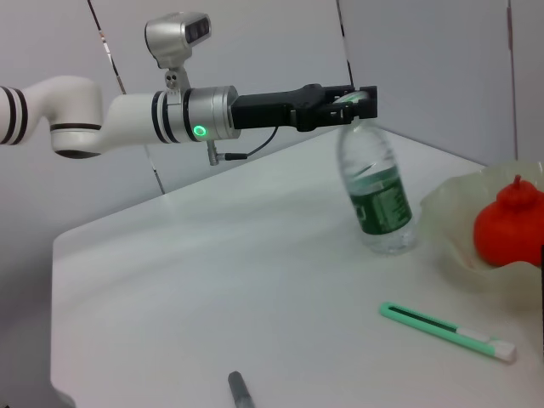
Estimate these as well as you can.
Say whether the spot at <112, 345> is located less than 400 millimetres from the camera that shot this.
[A] Yes
[B] No
-> B
distance from camera to the spot at <18, 118>?
[A] 531 millimetres
[B] 804 millimetres
-> A
What's the range from the camera to the spot at <154, 47>?
[A] 252 millimetres
[B] 506 millimetres
[C] 2038 millimetres
[D] 1016 millimetres
-> B
From this vantage point, how far off is the spot at <502, 255>?
[A] 498 millimetres
[B] 270 millimetres
-> A
How far is the spot at <495, 274> from me, looking through this camera?
[A] 873 millimetres
[B] 119 millimetres
[C] 232 millimetres
[D] 450 millimetres
-> D
whats closer to the camera the spot at <504, 27> or the spot at <408, 111>
[A] the spot at <504, 27>
[B] the spot at <408, 111>
-> A
